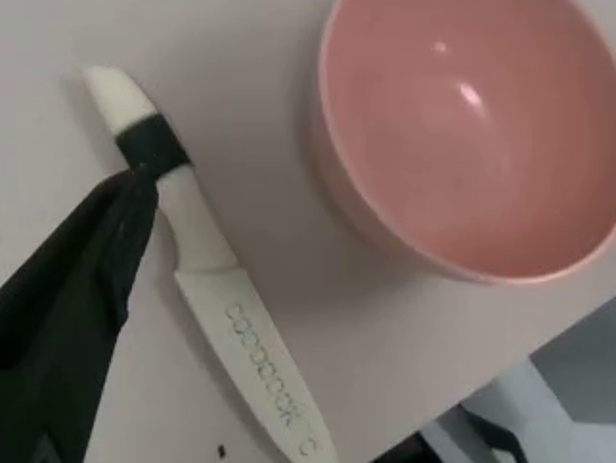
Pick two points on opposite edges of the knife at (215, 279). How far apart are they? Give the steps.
Real size ≈ 2.7 cm
Edge pixels: (184, 296), (240, 267)
Size in pixels = sqrt((240 - 184)^2 + (296 - 267)^2) = 63 px
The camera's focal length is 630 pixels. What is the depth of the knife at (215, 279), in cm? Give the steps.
Distance from the camera = focal length * real size / size in pixels = 630 * 2.7 / 63 = 27.0 cm
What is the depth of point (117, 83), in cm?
26.4
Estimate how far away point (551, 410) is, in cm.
109.9
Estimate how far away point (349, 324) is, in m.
0.285
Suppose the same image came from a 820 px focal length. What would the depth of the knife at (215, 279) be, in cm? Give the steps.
Distance from the camera = focal length * real size / size in pixels = 820 * 2.7 / 63 = 35.1 cm
